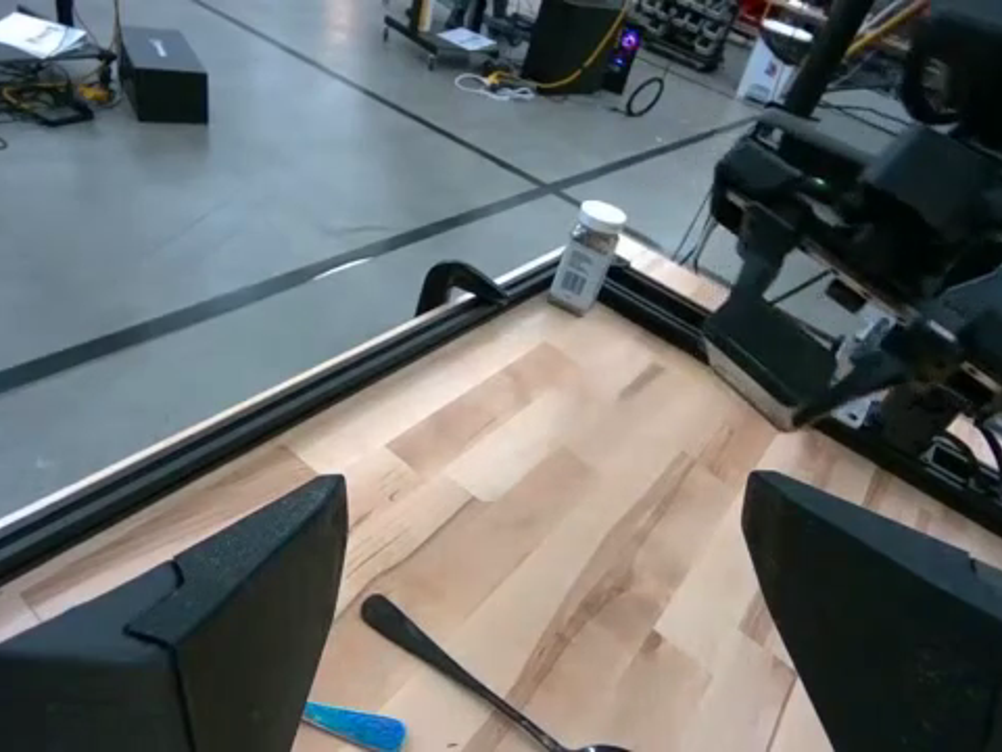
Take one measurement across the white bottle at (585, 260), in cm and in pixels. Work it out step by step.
Actual size ~ 11.1 cm
Edges: (568, 308), (608, 202)
Size in pixels = sqrt((608 - 568)**2 + (308 - 202)**2) = 113 px
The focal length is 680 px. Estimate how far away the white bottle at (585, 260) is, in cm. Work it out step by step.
Depth = focal length * actual size / size in pixels = 680 * 11.1 / 113 = 66.8 cm
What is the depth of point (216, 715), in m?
0.07
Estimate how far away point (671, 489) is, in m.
0.53
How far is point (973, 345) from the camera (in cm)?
30.5
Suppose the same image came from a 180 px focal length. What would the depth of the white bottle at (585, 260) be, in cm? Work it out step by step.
Depth = focal length * actual size / size in pixels = 180 * 11.1 / 113 = 17.7 cm
